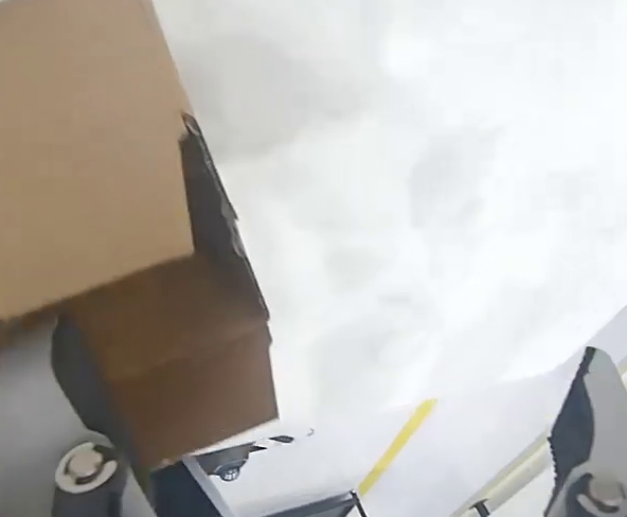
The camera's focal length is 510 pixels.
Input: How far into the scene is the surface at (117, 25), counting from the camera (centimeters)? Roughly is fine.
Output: About 14 cm.
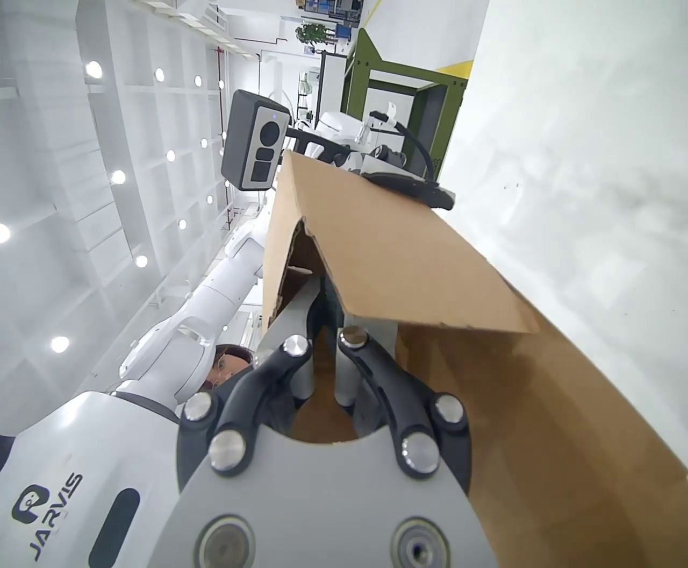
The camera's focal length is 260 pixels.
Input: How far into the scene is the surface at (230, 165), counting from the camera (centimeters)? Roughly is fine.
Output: About 20 cm.
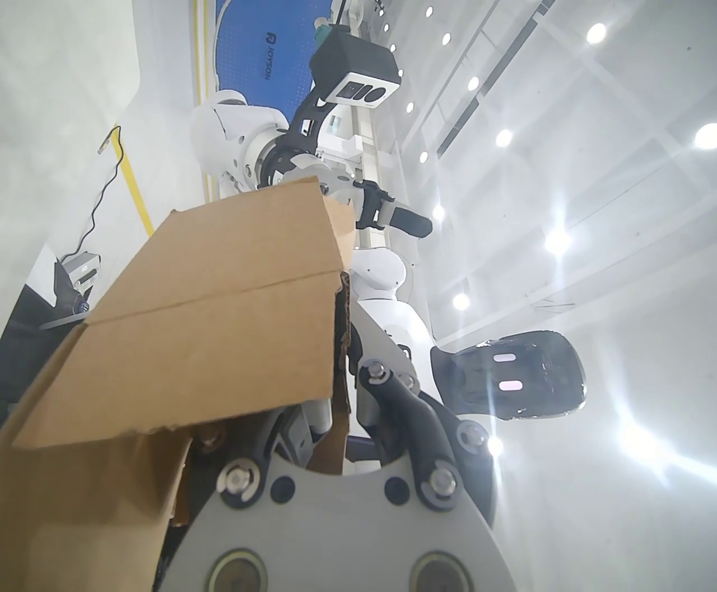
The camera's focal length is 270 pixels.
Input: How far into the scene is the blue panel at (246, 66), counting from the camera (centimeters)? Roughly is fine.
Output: About 242 cm.
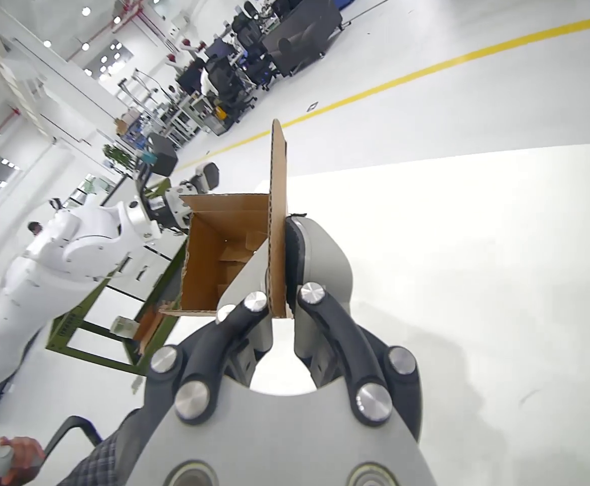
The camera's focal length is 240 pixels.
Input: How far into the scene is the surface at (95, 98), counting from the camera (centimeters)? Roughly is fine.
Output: About 357 cm.
